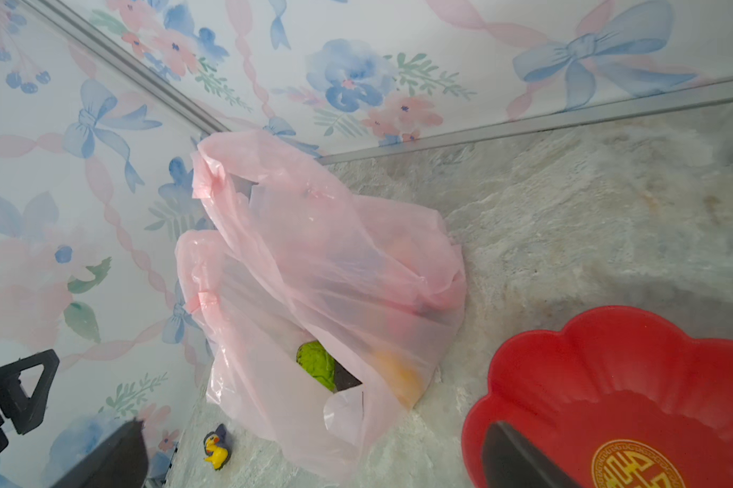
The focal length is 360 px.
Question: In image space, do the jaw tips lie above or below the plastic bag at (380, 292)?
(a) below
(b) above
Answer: a

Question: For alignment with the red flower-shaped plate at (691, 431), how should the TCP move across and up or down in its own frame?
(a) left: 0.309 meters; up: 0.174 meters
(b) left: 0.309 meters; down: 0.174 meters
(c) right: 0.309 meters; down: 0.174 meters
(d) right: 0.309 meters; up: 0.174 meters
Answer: c

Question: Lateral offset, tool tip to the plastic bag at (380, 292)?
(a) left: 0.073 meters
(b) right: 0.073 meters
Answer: b

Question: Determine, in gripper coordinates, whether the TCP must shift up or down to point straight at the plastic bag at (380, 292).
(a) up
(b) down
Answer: b

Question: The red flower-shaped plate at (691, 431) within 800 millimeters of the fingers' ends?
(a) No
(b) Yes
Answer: b

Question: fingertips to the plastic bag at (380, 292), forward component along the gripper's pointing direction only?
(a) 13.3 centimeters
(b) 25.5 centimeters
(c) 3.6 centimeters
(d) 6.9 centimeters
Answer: b

